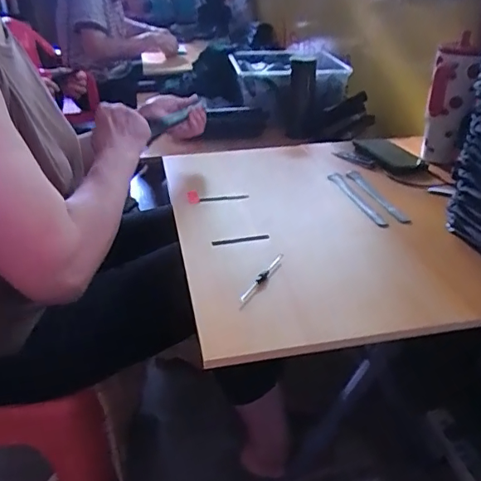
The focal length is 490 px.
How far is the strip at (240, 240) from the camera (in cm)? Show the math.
Endpoints: (211, 244), (269, 236)
True span ≈ 8.3 cm
Span in pixels = √((269 - 211)² + (244 - 236)²) = 59 px
Distance = focal length · true span / span in pixels = 490 · 8.3 / 59 = 68.9 cm
